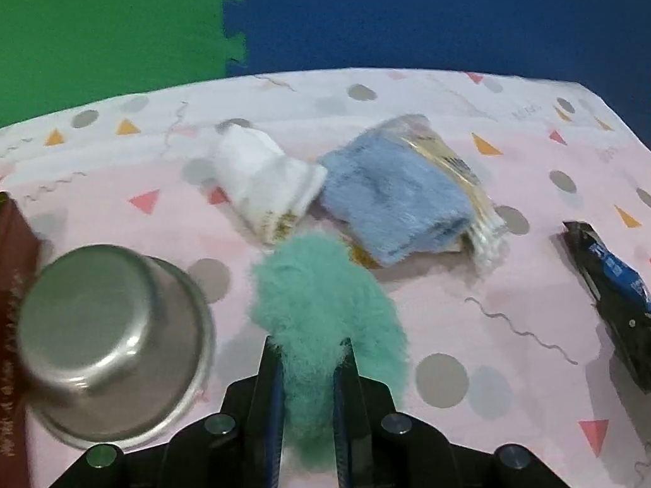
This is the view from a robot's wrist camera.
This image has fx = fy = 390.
Q1. the blue cloth at 398,204 vs the steel bowl, which is further away
[A] the blue cloth
[B] the steel bowl
A1. A

Q2. please estimate depth for the white cloth at 271,187
[A] 12.1cm
[B] 23.6cm
[C] 46.0cm
A2. B

Q3. Edge to edge, how wide is the blue cloth at 398,204?
[A] 3.1cm
[B] 6.0cm
A3. B

Q4. How long would a straight line from the steel bowl at 113,326 to the white cloth at 271,187 be?
[A] 2.9cm
[B] 12.4cm
[C] 1.4cm
[D] 6.0cm
A4. B

